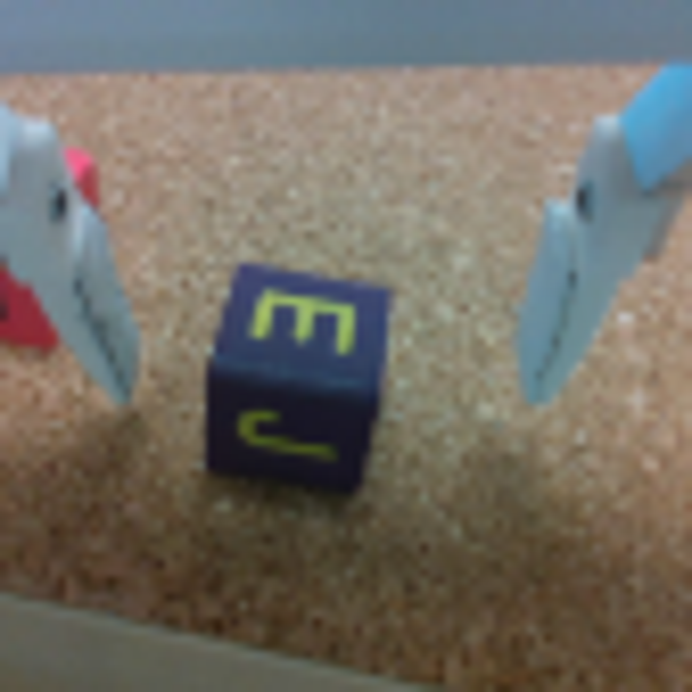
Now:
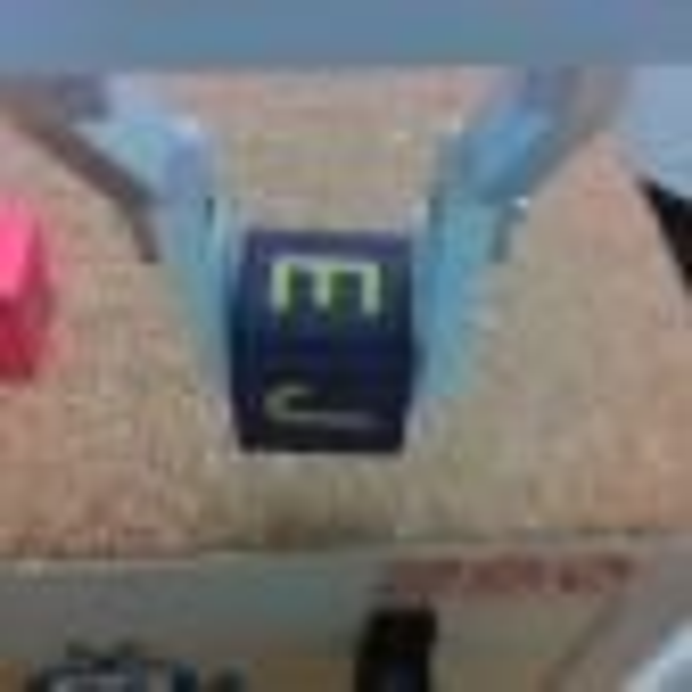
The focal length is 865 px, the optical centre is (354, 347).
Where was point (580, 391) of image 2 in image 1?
out of view
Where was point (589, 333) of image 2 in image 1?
out of view
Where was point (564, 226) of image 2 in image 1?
out of view
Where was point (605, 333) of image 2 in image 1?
out of view
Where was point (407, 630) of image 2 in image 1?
out of view
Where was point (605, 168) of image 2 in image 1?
out of view
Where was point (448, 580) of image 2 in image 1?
out of view
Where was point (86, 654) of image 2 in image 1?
out of view
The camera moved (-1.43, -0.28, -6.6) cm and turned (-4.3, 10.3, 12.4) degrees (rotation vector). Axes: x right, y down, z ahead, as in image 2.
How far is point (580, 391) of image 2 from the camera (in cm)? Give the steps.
Match in image 1: out of view, so can't triangulate
Depth ~ 28.3 cm
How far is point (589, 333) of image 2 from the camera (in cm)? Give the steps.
Match in image 1: out of view, so can't triangulate
Depth ~ 30.0 cm
